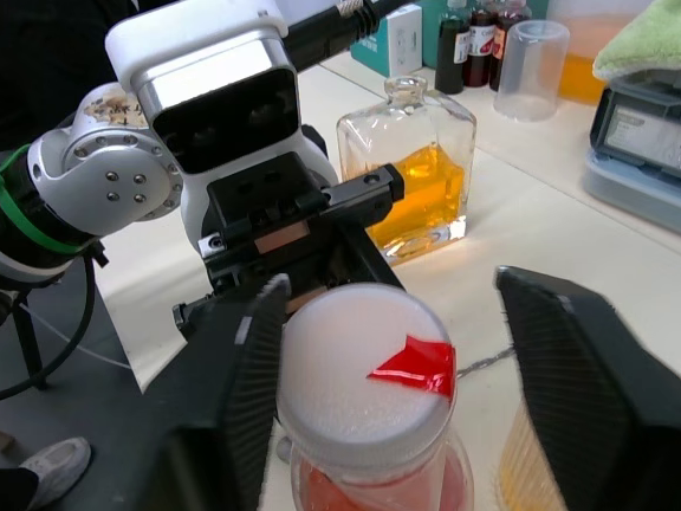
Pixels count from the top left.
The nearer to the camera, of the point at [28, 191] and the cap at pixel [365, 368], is the cap at pixel [365, 368].
